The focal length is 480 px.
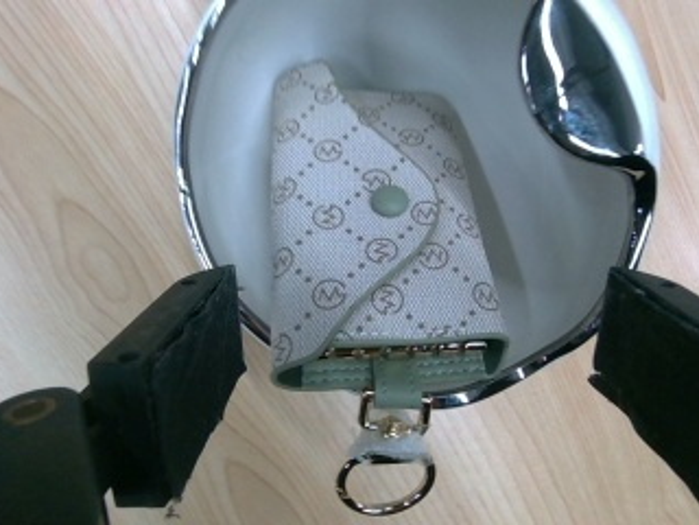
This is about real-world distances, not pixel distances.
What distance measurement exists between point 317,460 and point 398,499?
0.044m

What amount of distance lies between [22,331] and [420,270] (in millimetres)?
160

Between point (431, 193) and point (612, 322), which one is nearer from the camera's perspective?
point (612, 322)

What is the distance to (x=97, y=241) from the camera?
0.193 metres

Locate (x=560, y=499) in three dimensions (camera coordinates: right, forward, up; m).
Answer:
(0.109, 0.237, -0.122)

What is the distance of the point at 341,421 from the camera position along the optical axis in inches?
8.41

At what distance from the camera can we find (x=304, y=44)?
157 millimetres

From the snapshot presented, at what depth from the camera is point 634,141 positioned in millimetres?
102

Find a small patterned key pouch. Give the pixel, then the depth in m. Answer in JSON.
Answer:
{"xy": [374, 230], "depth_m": 0.128}

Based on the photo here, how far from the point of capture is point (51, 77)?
18.8 cm

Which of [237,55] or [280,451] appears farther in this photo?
[280,451]

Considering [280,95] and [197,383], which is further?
[280,95]

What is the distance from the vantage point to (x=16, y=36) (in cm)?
18.5

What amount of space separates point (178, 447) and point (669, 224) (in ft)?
0.866

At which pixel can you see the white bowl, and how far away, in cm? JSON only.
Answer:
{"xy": [243, 99], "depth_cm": 14.6}

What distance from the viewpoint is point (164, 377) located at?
0.219ft

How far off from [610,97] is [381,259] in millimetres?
65

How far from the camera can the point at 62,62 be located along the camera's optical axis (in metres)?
0.188

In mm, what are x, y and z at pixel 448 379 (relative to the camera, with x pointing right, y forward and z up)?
(26, 124, -31)

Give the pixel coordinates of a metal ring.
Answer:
(385, 482)
